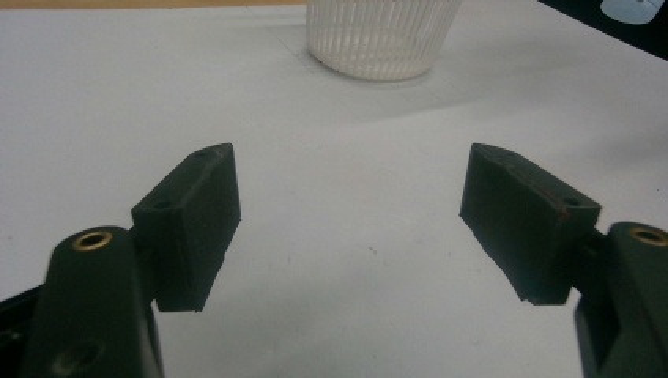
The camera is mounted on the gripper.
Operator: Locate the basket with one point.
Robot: (x=382, y=37)
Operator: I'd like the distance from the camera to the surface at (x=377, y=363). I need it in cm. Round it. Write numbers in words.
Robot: fourteen centimetres
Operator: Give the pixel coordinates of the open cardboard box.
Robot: no open cardboard box in view
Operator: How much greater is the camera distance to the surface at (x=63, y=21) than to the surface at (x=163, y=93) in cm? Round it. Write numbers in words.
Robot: five centimetres
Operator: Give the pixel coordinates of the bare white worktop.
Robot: (x=347, y=205)
